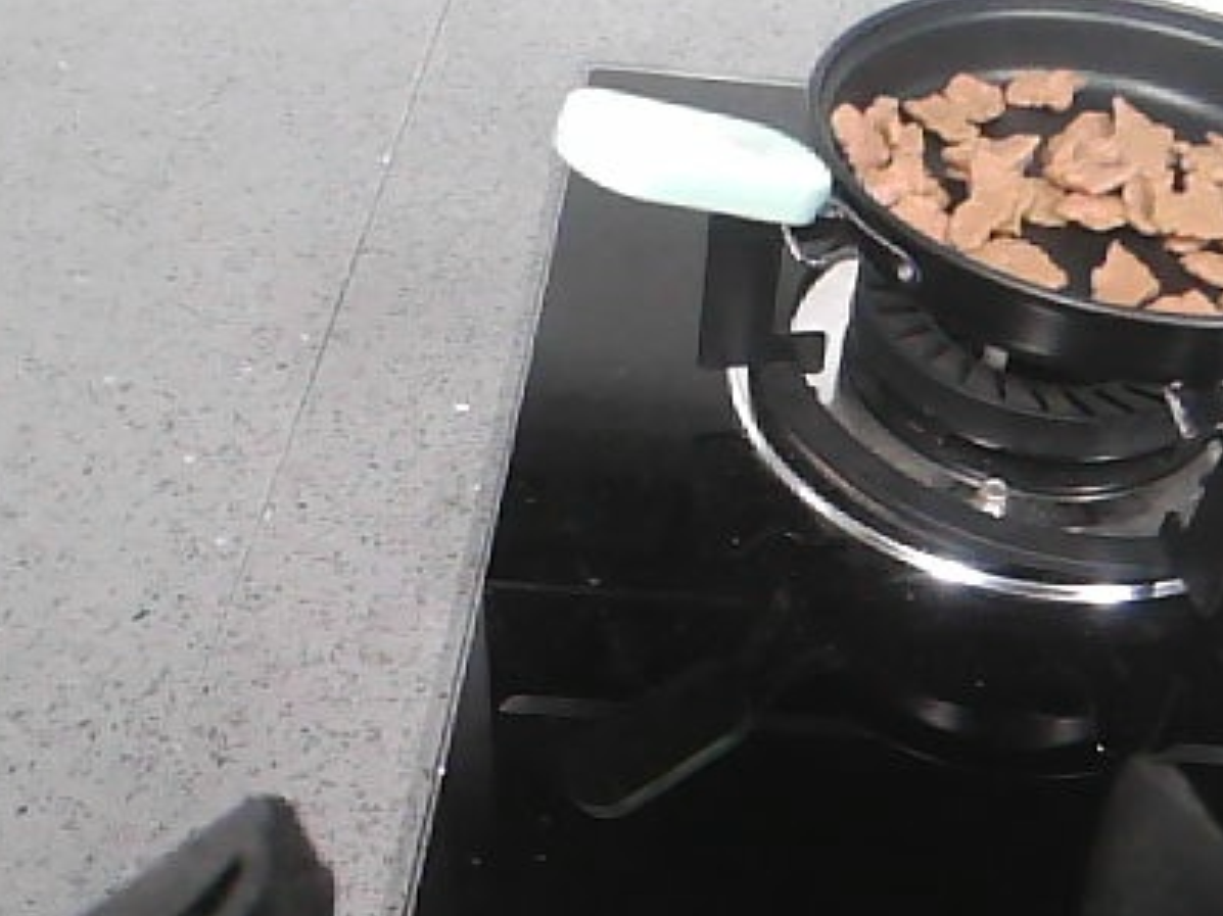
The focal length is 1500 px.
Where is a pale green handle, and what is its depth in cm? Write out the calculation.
Pixel: (657, 151)
Edges: (555, 129), (828, 189)
Size in pixels = sqrt((828 - 555)**2 + (189 - 129)**2) = 280 px
Real size ~ 6.1 cm
Depth = focal length * real size / size in pixels = 1500 * 6.1 / 280 = 32.7 cm
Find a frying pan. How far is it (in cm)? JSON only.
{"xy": [1203, 68], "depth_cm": 43.6}
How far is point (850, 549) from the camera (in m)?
0.398
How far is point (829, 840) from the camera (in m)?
0.336
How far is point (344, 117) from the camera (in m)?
0.535
